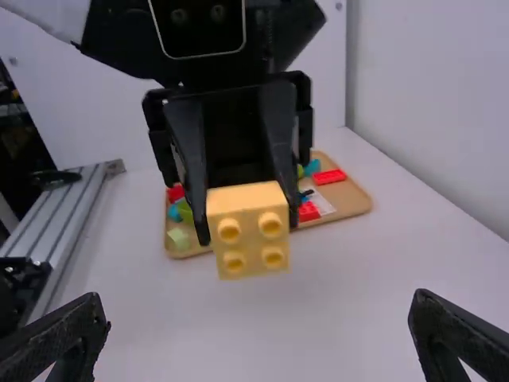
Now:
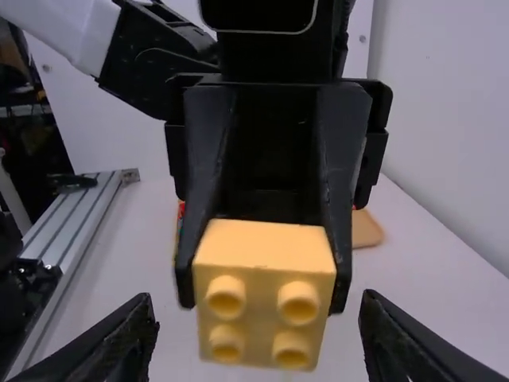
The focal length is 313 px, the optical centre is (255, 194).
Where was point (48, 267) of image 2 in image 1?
[37, 263]
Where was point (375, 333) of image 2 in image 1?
on the gripper
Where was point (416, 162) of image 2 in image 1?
[400, 128]
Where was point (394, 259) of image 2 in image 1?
[384, 224]
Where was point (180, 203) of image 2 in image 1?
[168, 190]
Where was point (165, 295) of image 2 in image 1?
[158, 280]
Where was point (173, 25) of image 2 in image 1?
moved
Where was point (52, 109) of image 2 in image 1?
[26, 108]
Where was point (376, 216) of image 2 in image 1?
[364, 185]
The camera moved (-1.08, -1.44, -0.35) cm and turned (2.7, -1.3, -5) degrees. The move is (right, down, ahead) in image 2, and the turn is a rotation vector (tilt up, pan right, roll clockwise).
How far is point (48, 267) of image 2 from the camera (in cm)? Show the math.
In image 1: (37, 263)
Lens distortion: small
With the camera's turn undone = (37, 263) rotated by (-2.7, 1.3, 5) degrees = (40, 258)
Shift in y = 258 - 267 = -9 px, too small to triangulate
Depth by eye ~ 46.3 cm
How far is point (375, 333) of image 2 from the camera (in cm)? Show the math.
In image 1: it moves with the camera, so can't triangulate
Depth by eye ~ 8.2 cm
